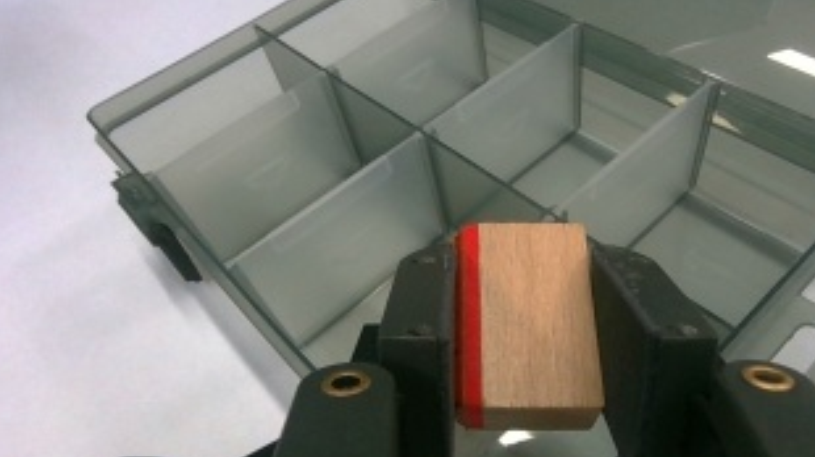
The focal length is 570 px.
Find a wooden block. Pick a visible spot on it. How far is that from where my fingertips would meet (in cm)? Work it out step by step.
Where the fingertips would meet: at (528, 340), depth ≈ 11.2 cm
Wooden block: at (527, 353), depth ≈ 9.4 cm
Ahead = object depth - fingertip depth = 9.4 - 11.2 = -1.8 cm
Right of the fingertips ≈ -0.2 cm
Down from the fingertips ≈ 0.1 cm
Distance = √(ahead² + right² + down²) = √((-1.8)² + (-0.2)² + 0.1²) = 1.8 cm
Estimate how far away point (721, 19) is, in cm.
23.8
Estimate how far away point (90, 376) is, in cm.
17.6
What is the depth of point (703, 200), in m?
0.183
